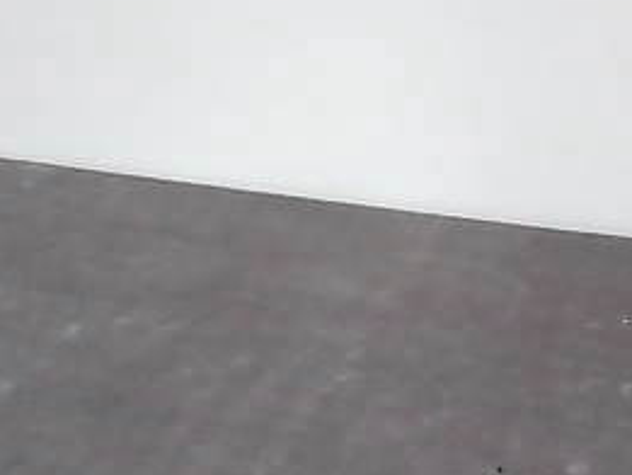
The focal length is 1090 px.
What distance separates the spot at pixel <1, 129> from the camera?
93.8 cm
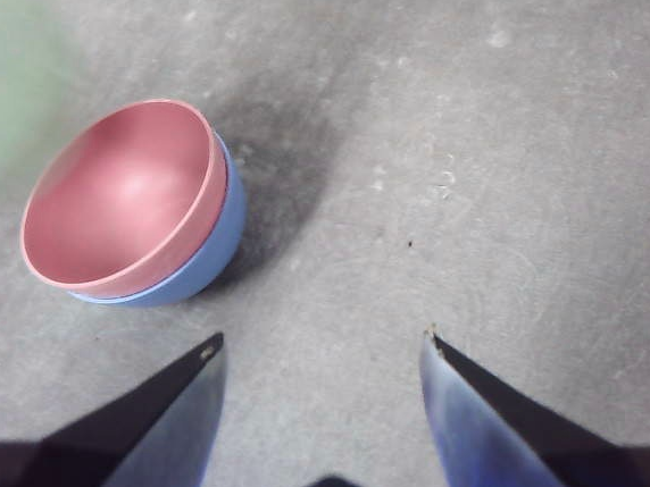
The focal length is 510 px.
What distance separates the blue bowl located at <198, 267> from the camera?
32.0 cm
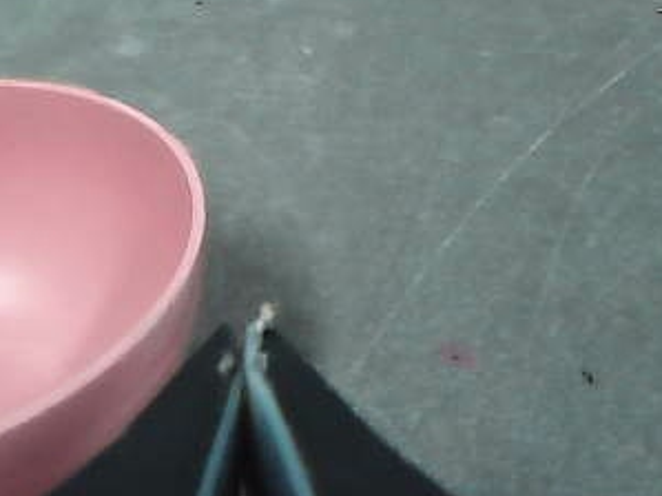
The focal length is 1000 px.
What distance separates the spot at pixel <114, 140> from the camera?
27.8 cm
